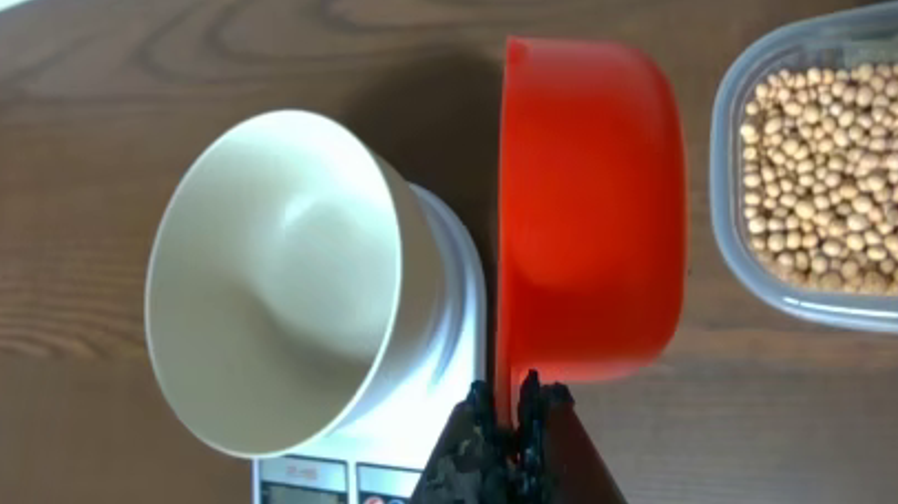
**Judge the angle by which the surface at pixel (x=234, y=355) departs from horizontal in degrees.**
66

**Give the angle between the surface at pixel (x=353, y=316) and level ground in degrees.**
4

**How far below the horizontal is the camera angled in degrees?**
57

